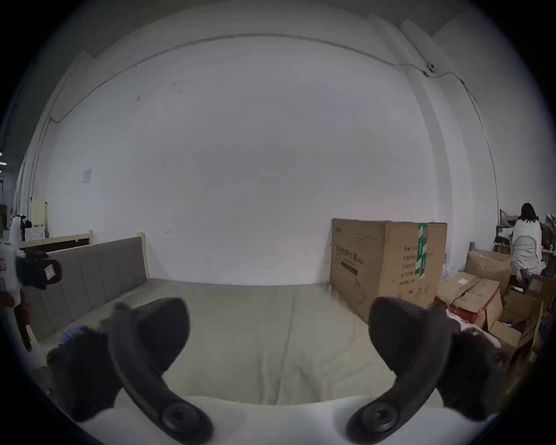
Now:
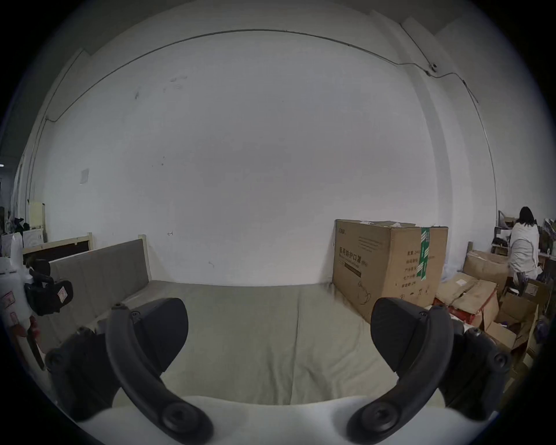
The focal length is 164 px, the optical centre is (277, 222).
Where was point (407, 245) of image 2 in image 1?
[403, 241]
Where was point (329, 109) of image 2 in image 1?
[325, 109]
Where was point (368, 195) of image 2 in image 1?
[366, 194]
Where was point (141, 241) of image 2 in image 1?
[139, 238]
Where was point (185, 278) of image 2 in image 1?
[182, 276]
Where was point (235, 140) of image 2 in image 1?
[232, 141]
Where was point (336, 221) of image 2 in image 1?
[333, 220]
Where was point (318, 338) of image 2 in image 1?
[311, 337]
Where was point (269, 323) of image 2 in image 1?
[261, 320]
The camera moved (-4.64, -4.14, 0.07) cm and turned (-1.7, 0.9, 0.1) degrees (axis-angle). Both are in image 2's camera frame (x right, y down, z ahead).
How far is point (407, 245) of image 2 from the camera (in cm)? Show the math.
Match in image 1: (403, 241)
Lens distortion: too large to triangulate
Depth by eye ≈ 60.1 cm
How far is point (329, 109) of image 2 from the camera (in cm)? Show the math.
Match in image 1: (325, 109)
Lens distortion: too large to triangulate
Depth by eye ≈ 110.7 cm
